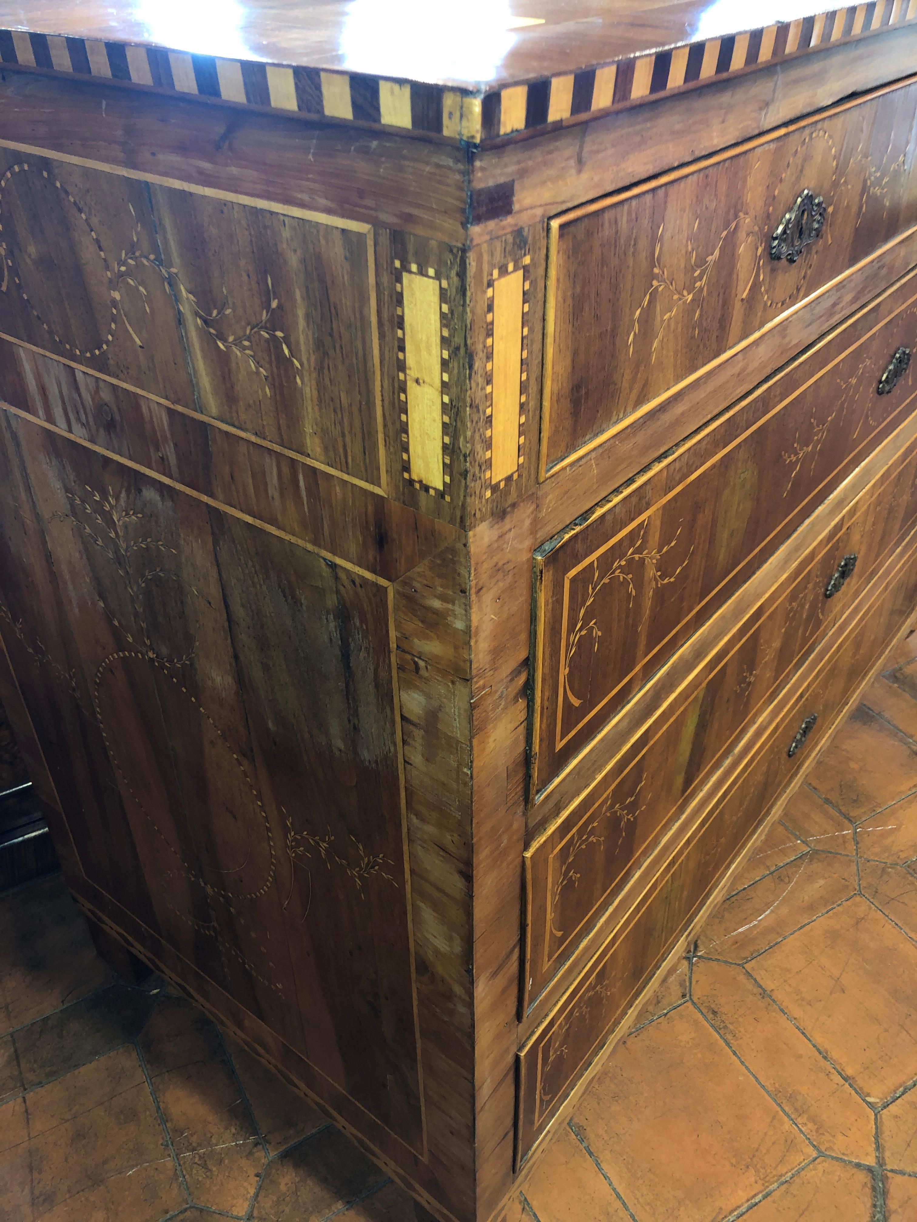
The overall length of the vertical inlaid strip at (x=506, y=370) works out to 14.3 centimetres.
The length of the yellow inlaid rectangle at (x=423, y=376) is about 13.6 centimetres.
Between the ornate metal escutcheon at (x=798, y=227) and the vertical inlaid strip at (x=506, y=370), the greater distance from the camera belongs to the ornate metal escutcheon.
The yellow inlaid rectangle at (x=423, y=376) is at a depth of 79.3 centimetres.
